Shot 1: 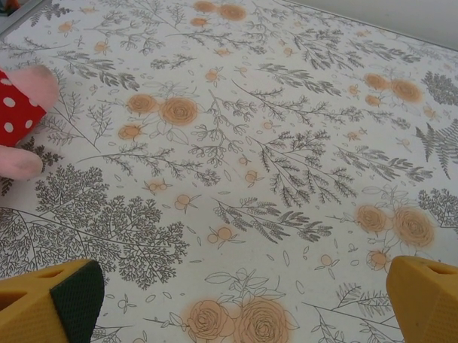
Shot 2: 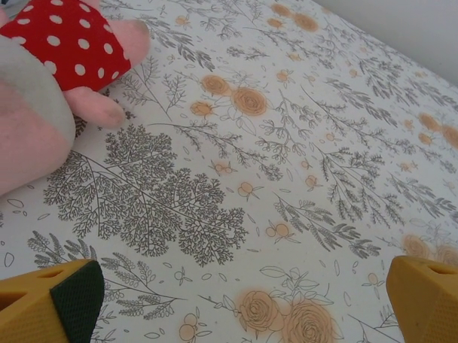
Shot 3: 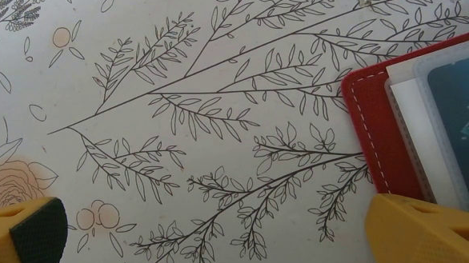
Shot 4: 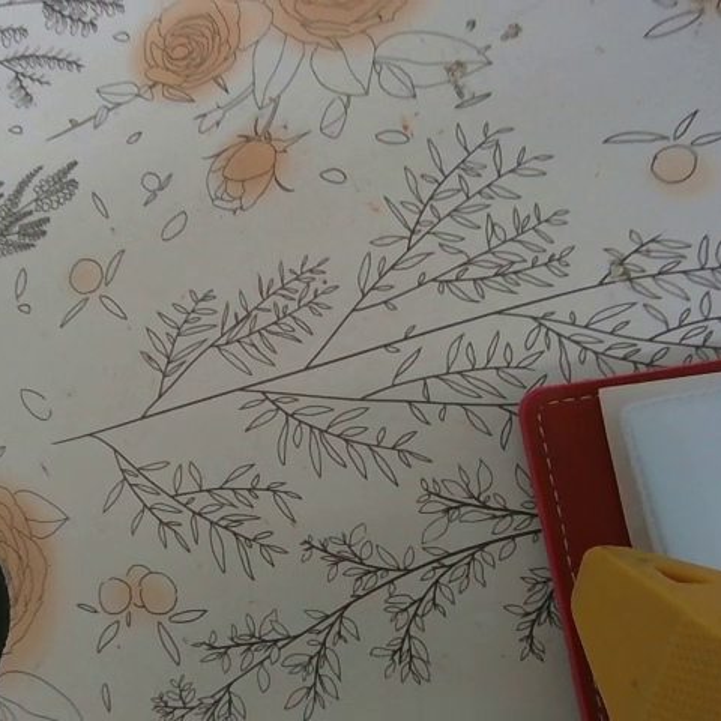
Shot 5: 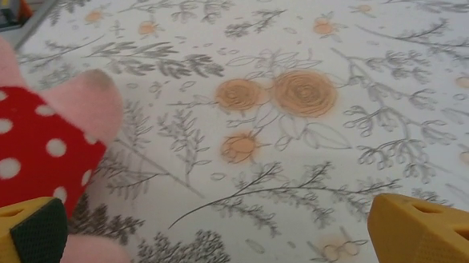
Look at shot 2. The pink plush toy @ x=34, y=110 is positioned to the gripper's left.
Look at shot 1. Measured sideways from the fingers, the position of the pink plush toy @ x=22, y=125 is 187 mm to the left.
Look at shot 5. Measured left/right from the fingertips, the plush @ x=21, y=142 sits 80 mm to the left.
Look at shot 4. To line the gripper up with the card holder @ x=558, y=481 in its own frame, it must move 4 mm up.
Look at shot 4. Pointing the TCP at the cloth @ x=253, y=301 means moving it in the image up.
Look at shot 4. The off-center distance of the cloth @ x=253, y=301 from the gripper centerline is 8 mm to the left.
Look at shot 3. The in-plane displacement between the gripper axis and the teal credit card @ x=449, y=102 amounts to 64 mm to the right and 33 mm up.
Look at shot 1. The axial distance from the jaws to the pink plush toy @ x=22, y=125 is 168 mm.
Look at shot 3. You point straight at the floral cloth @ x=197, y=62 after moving 7 mm to the left and 32 mm up.
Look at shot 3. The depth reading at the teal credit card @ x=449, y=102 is 86 mm.
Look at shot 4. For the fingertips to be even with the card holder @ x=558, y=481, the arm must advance 21 mm.
